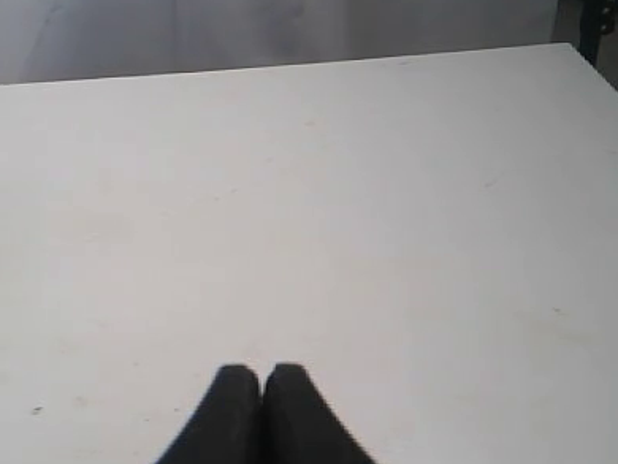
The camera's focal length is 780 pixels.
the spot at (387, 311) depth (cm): 41.1
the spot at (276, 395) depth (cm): 10.3
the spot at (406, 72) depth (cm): 66.5
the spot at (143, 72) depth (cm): 81.8
